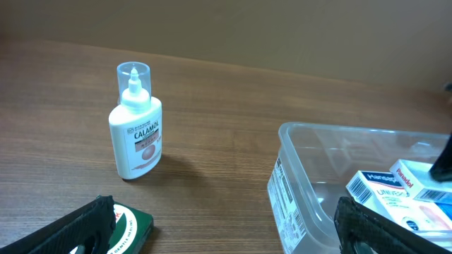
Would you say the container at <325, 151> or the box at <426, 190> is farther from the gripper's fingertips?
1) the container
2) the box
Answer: 2) the box
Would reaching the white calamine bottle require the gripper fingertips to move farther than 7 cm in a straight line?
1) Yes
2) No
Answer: 1) Yes
